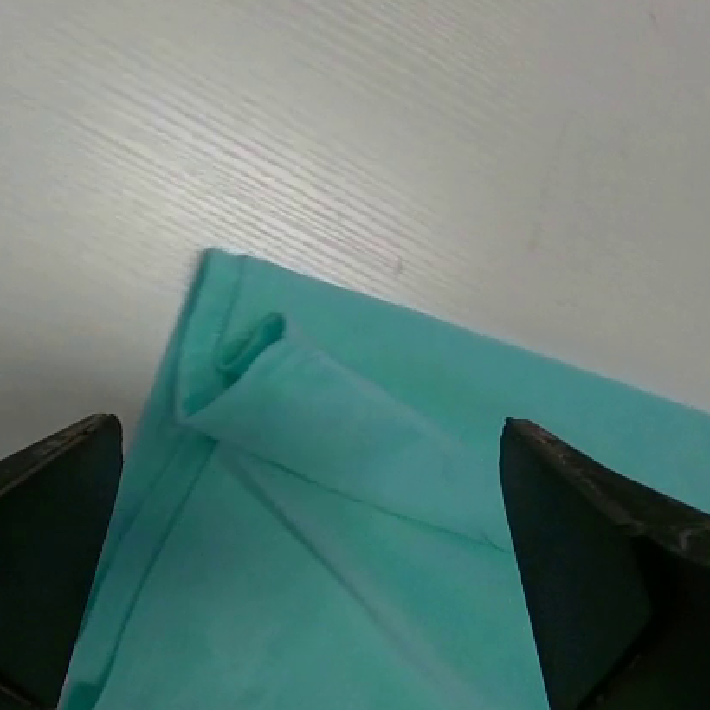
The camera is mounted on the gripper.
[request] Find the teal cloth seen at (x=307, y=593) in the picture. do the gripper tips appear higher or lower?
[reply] Higher
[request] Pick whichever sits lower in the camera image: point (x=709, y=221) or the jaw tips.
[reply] The jaw tips
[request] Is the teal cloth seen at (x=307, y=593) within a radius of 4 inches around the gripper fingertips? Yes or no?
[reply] No
